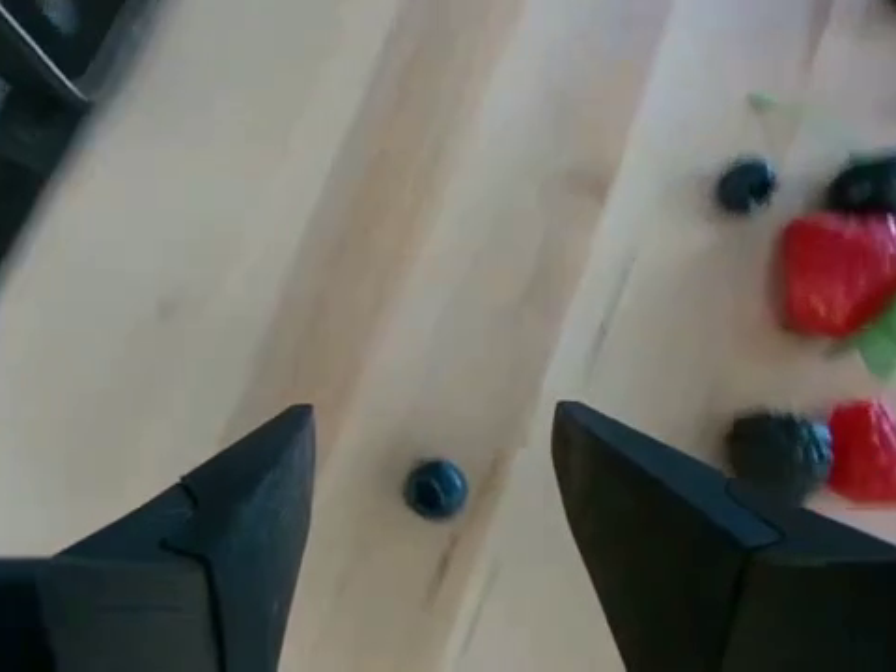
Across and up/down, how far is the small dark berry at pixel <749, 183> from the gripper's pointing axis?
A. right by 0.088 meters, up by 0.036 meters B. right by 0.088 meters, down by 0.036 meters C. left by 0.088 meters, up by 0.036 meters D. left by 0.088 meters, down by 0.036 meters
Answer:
A. right by 0.088 meters, up by 0.036 meters
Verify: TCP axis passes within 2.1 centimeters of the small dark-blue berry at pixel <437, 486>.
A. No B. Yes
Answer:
A. No
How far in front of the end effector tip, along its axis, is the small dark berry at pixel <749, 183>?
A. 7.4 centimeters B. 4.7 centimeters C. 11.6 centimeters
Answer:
A. 7.4 centimeters
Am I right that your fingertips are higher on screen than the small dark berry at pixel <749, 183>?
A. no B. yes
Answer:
A. no
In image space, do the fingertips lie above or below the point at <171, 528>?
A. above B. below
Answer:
A. above
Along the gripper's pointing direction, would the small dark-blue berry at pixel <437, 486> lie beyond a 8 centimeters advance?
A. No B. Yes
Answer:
A. No
